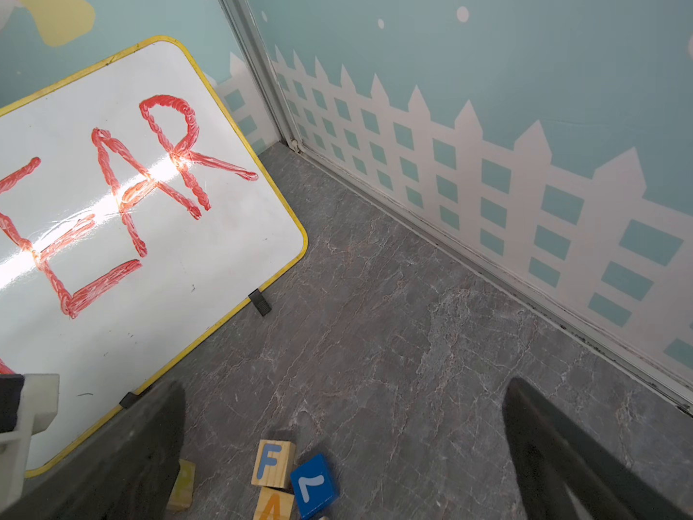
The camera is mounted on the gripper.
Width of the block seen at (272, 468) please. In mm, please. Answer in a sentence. The block seen at (272, 468) has a width of 34 millimeters.
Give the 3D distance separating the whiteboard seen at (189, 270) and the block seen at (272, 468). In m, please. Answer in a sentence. As the crow flies, the whiteboard seen at (189, 270) to the block seen at (272, 468) is 0.204 meters.
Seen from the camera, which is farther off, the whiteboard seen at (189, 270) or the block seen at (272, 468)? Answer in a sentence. Of the whiteboard seen at (189, 270) and the block seen at (272, 468), the one sitting further away is the whiteboard.
